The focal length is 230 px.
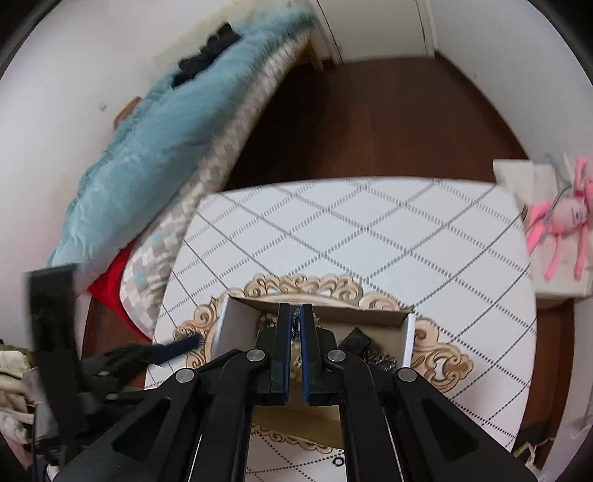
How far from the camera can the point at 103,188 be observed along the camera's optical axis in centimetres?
36.2

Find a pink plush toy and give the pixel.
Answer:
[567,215]

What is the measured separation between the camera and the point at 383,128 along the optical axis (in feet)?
3.139

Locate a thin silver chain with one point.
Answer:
(295, 329)

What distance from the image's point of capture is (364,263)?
26.3 centimetres

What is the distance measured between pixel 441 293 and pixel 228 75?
0.783m

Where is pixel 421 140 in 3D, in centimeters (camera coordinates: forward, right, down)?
(84.6, 58.3, -51.3)

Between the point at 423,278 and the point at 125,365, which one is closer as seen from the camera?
the point at 125,365

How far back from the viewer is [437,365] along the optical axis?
0.183 metres

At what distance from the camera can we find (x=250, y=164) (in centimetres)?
118.7

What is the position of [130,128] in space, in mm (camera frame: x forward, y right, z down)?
(1033, -1063, -805)

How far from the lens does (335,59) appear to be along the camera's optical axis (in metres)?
1.464

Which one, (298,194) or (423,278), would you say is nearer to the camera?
(423,278)

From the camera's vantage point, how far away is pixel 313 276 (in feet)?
0.923

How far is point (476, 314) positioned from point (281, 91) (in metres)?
1.935

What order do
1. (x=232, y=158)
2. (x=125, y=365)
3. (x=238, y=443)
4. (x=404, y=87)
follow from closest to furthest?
(x=238, y=443), (x=125, y=365), (x=232, y=158), (x=404, y=87)

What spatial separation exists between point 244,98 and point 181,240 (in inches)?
20.09

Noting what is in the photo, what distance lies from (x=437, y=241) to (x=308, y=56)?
203.0cm

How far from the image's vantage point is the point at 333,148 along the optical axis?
1011 millimetres
